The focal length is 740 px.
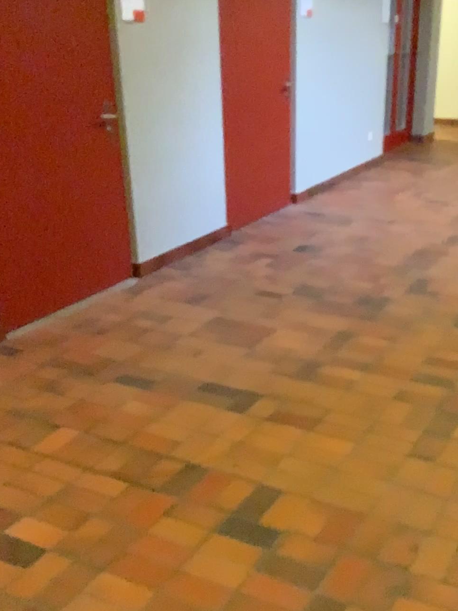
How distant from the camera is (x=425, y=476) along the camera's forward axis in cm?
261

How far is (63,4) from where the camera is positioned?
405 centimetres

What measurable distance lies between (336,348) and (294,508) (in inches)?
53.3

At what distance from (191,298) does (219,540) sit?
2303mm

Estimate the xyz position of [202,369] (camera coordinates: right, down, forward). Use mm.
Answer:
(-128, 307, 3532)

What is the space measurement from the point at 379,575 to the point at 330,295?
247 cm

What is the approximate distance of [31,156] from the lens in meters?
3.98

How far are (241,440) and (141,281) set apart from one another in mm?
2142

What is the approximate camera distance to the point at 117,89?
4571 mm

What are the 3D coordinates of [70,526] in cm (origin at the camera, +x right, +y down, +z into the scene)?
(-52, 73, 243)

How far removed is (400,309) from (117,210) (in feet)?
6.08

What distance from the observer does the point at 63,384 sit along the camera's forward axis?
3.45 m

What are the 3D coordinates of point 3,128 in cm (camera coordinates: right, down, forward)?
(-111, -87, 379)

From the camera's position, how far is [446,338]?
3763 mm

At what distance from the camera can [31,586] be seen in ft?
7.10

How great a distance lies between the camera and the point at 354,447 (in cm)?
281

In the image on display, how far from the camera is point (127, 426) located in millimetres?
3042
